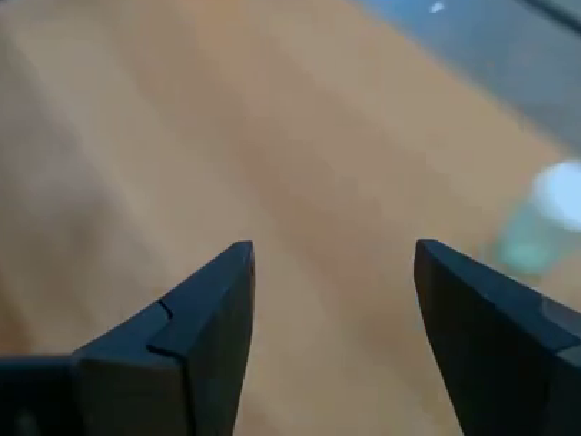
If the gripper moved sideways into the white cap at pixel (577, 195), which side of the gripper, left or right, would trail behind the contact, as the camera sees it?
left
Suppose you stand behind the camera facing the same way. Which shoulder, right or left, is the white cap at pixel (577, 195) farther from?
left
